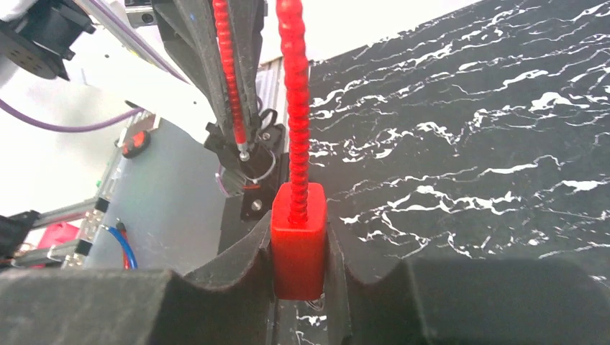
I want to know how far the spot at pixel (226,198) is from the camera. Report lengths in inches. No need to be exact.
The depth of the spot at pixel (226,198) is 23 inches.
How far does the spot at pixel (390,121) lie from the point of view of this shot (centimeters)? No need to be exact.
The z-distance from the camera to the spot at pixel (390,121) is 50 centimeters.
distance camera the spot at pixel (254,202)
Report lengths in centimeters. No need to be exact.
Measured from the camera, the spot at pixel (254,202) is 54 centimeters away.
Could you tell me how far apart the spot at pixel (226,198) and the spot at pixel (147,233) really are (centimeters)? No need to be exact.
The estimated distance from the spot at pixel (147,233) to the spot at pixel (226,198) is 20 centimeters.
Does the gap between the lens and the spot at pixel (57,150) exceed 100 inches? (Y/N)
N
